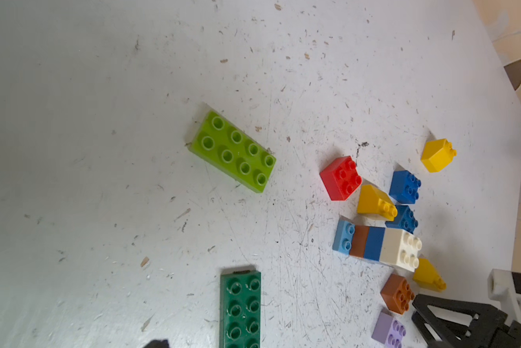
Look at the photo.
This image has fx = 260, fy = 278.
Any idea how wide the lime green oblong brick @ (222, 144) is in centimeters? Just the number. 3.3
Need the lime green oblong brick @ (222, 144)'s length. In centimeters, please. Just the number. 6.3
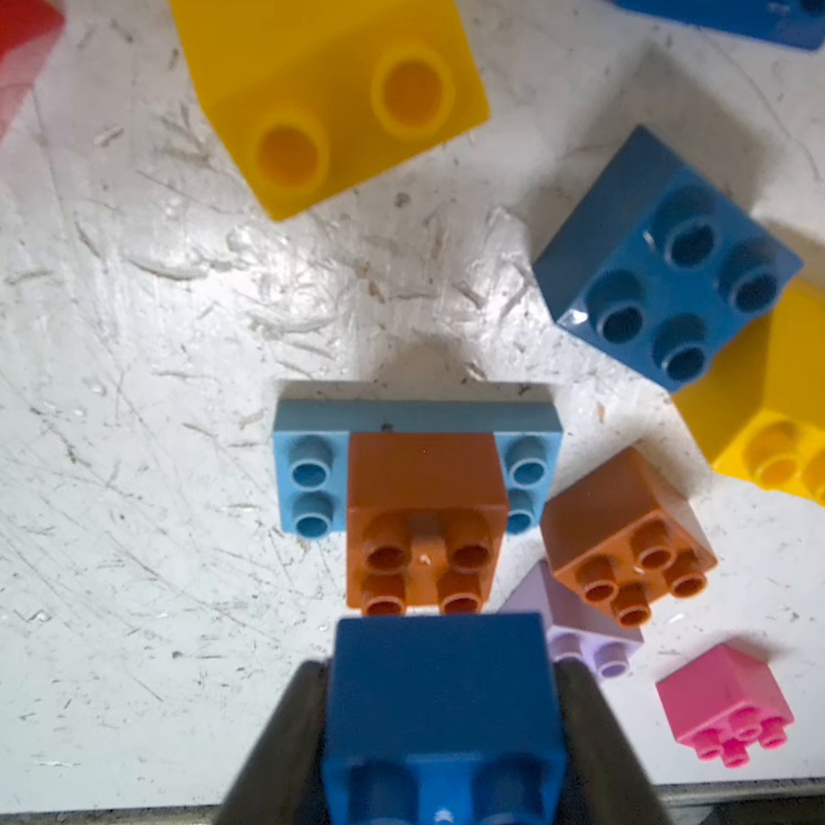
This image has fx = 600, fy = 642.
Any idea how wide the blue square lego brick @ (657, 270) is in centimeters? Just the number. 3.6
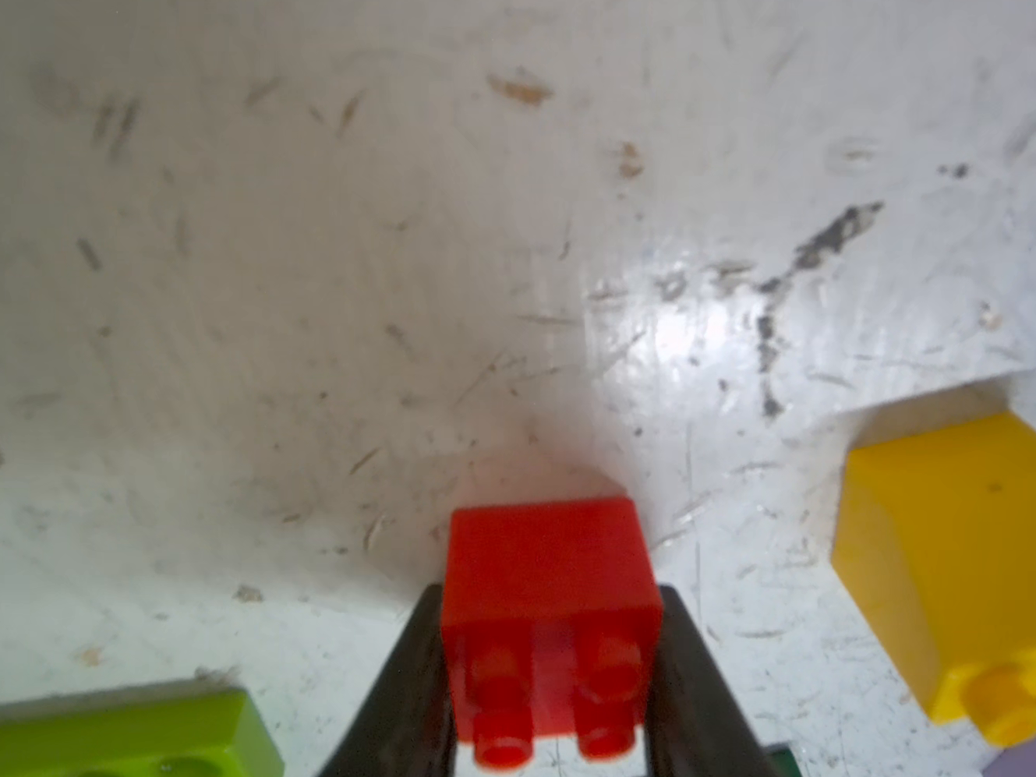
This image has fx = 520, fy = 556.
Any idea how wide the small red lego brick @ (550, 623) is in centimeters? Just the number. 3.1
